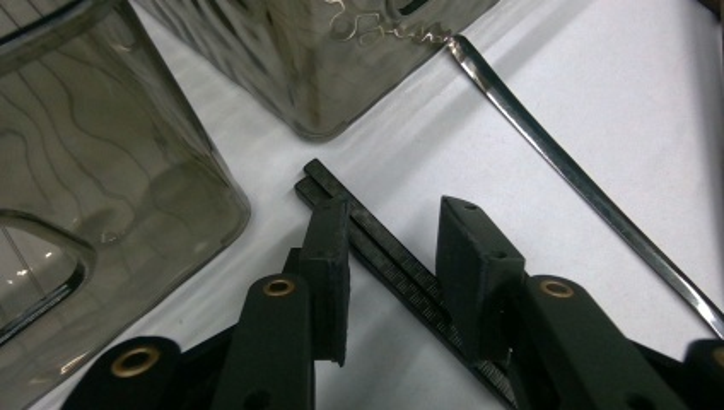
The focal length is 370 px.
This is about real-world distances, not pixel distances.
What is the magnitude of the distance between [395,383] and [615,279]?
2.84 inches

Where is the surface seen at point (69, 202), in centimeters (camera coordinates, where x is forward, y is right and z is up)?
(6.5, -5.2, 0.0)

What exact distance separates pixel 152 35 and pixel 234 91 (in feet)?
0.167

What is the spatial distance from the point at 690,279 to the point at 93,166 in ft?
0.503

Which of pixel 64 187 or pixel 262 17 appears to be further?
pixel 262 17

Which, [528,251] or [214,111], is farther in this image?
[214,111]

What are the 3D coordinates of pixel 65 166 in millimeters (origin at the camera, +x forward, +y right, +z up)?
(60, -49, 6)

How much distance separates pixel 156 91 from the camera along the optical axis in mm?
65

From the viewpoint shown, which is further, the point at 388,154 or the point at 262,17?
the point at 388,154

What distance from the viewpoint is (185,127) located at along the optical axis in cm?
7.5

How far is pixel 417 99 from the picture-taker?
139mm

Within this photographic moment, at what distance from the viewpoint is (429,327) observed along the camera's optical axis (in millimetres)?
105

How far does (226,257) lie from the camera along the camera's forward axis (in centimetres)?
11.5

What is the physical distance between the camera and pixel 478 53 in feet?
0.479

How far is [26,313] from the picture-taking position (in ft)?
0.251

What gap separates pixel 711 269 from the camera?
4.33 inches

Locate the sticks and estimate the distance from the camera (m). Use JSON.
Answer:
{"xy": [388, 251], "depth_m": 0.114}

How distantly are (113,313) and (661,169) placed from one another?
6.84 inches
